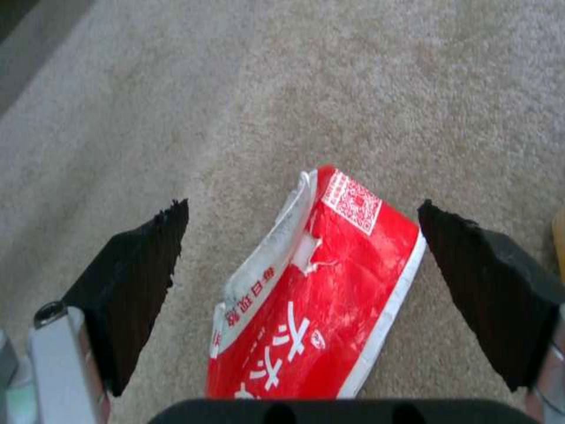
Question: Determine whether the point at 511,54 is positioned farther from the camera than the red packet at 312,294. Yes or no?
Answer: Yes

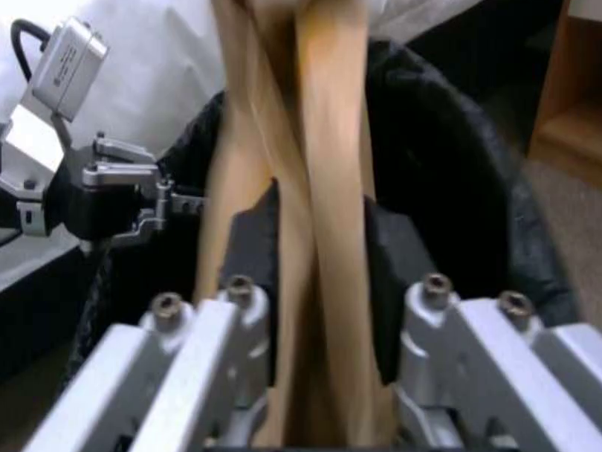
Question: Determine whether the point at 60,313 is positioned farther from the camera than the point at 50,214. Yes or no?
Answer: Yes

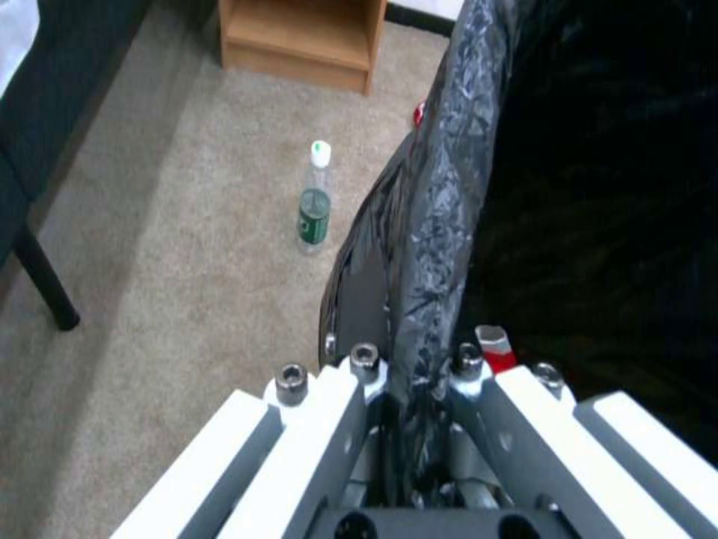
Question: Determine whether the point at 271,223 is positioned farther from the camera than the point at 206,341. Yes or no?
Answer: Yes

